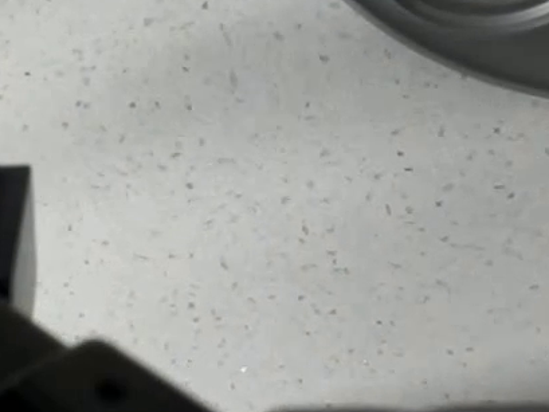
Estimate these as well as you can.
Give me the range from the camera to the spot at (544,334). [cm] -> ~39.9 cm
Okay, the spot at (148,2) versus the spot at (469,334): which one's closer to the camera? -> the spot at (148,2)
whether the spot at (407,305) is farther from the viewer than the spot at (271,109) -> yes
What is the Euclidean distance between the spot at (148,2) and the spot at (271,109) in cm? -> ~5.7 cm
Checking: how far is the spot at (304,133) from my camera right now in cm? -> ~33.9 cm
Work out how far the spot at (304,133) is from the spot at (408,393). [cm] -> ~13.2 cm
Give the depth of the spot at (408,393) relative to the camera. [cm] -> ~41.7 cm
